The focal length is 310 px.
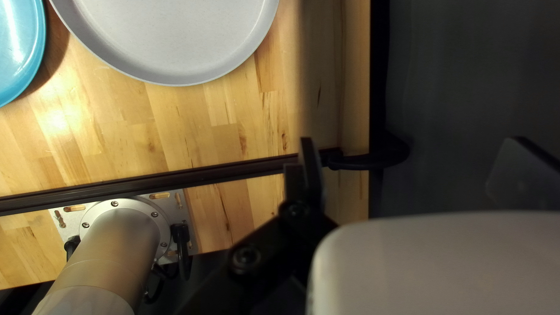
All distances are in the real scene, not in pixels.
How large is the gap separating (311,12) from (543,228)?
36.7cm

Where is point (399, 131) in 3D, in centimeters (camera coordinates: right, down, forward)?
(19.2, -4.3, 50.8)

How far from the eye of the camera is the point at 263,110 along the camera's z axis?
42.6 centimetres

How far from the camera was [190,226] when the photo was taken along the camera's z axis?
480mm

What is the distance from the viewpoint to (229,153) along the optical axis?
0.444 m

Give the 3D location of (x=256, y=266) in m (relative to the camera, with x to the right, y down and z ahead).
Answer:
(-0.007, 0.031, 0.091)

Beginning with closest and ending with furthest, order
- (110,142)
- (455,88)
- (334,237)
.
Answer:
(334,237)
(455,88)
(110,142)

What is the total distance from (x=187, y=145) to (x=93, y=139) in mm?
120

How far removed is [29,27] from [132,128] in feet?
0.497

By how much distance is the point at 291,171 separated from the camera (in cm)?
13.1

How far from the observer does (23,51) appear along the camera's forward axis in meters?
0.350

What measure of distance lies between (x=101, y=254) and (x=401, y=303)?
37.9 cm

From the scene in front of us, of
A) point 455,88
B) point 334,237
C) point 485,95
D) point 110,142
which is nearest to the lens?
point 334,237

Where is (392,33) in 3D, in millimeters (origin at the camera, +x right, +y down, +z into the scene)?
(171, -188, 478)

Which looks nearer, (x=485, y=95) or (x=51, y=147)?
(x=485, y=95)

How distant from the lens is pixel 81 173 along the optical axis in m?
0.425

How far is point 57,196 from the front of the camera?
0.421 m

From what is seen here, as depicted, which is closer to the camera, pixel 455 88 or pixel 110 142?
pixel 455 88

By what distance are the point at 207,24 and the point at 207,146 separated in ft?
0.519

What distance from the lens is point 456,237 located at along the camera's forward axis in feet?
0.239

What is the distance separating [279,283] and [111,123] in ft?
1.255

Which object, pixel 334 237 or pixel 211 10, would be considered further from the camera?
pixel 211 10

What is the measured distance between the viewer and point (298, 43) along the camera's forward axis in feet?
1.302
